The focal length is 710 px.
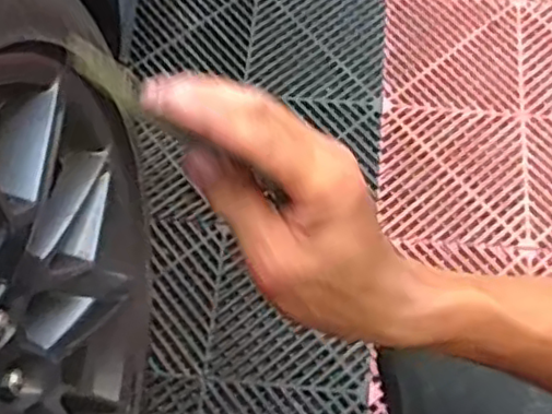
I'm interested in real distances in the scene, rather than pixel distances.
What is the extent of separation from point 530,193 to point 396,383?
0.42 m

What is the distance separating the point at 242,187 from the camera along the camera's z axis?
1.086 ft

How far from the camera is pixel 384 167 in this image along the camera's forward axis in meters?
0.97

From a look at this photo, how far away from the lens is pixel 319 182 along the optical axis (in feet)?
1.05

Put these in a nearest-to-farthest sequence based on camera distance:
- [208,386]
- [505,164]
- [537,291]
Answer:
[537,291] → [208,386] → [505,164]

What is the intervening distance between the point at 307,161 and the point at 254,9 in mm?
809

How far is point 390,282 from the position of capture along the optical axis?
0.35 m

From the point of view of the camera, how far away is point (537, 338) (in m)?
0.36

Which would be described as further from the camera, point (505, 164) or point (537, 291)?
point (505, 164)

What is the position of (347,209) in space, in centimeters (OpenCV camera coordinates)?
(3.3, 0.1, 32.6)

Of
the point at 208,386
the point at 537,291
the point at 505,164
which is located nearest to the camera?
the point at 537,291

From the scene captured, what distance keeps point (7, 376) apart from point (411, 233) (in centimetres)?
53.1

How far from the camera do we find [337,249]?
1.085 ft

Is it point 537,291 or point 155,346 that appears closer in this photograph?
point 537,291

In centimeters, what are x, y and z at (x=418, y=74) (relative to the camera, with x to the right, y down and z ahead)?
(20.7, -19.2, 101.9)

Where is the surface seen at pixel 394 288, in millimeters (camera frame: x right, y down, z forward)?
(58, 40, 349)

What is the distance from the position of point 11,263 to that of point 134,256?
0.33 m

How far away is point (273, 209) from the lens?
1.100 ft

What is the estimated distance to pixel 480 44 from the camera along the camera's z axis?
1.04 m

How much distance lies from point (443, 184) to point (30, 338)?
570 millimetres

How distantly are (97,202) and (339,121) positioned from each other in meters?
0.42

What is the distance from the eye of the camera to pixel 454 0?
1064mm
